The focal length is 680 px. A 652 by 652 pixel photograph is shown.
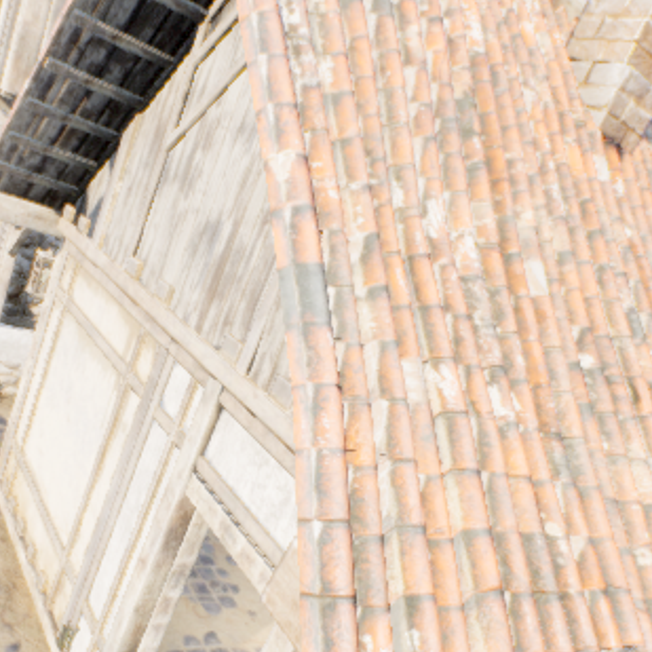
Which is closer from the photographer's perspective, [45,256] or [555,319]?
[555,319]

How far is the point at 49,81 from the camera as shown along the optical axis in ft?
17.1

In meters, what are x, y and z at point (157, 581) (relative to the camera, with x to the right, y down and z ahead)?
(-1.14, 1.74, 4.27)

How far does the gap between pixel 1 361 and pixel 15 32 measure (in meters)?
4.26

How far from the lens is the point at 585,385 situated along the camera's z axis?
348cm

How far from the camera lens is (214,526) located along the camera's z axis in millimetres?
3832

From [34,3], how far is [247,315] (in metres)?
6.56

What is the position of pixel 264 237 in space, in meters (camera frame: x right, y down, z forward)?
(-0.37, -0.47, 3.90)

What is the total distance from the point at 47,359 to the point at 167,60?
3.03 metres

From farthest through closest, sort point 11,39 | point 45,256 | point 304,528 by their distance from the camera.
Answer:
1. point 11,39
2. point 45,256
3. point 304,528

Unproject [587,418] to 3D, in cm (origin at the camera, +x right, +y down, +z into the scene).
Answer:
(120, 47, 340)

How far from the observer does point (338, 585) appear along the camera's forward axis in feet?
6.19

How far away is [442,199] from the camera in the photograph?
10.4 feet

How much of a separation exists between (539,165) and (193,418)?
2.46m

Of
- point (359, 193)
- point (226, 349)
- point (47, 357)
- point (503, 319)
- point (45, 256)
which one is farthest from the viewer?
point (45, 256)

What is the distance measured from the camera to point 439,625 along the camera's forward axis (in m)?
2.21

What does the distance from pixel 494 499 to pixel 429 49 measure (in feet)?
7.60

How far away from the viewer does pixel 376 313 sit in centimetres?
256

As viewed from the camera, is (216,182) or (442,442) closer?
(442,442)

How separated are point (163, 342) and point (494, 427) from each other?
2.67 m

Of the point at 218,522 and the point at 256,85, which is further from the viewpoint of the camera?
the point at 218,522

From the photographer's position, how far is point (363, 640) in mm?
1954

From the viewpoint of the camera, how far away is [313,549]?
194cm
